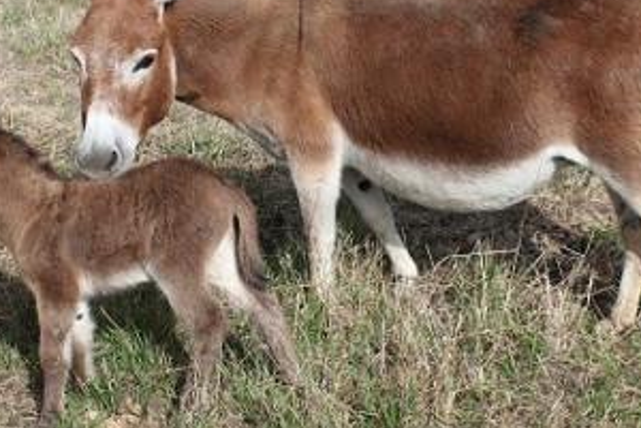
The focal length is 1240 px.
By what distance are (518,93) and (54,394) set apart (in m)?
2.04

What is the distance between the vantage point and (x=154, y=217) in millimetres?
4470

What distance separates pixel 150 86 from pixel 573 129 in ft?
5.31

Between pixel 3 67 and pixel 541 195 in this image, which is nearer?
pixel 541 195

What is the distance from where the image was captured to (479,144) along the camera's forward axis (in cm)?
472

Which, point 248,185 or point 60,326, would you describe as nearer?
point 60,326

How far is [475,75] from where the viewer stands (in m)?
4.74

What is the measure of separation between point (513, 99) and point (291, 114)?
0.88m

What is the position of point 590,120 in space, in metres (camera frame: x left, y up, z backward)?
(-1.00, 0.35, -4.65)

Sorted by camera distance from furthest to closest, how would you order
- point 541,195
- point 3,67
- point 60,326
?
point 3,67 > point 541,195 > point 60,326

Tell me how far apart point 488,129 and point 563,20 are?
502mm

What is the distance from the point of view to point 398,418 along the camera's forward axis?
450 centimetres

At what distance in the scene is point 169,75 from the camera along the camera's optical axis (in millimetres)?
4924

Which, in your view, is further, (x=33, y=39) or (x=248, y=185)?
(x=33, y=39)

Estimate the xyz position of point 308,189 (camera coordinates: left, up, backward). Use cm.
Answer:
(5, 10, -499)

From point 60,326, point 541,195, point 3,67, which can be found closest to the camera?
point 60,326

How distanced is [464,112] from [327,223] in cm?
74

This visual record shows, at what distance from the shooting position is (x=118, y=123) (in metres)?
4.61

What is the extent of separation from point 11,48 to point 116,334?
4.12 m

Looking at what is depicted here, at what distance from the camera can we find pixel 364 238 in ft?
19.6

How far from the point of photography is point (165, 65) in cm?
489

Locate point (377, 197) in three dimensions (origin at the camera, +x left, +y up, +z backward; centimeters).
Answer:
(-25, 7, -547)

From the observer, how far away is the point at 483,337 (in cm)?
495
